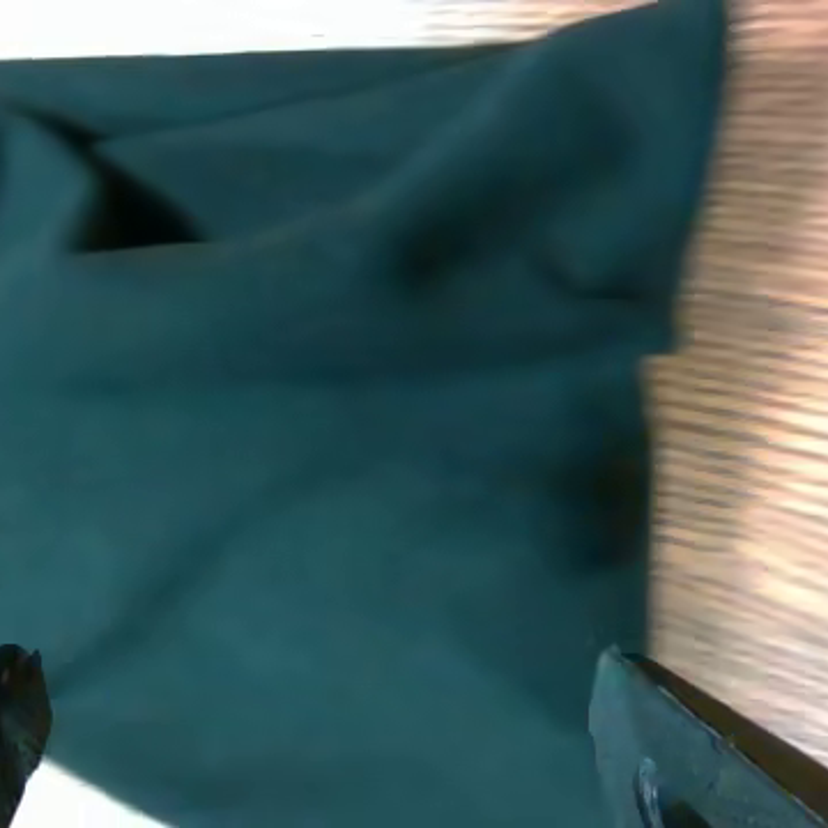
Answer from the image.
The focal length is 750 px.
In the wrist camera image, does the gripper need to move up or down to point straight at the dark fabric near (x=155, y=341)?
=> Up.
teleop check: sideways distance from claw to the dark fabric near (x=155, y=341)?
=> 1.5 inches left.
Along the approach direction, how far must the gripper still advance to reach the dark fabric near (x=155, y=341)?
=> Around 3.4 inches.
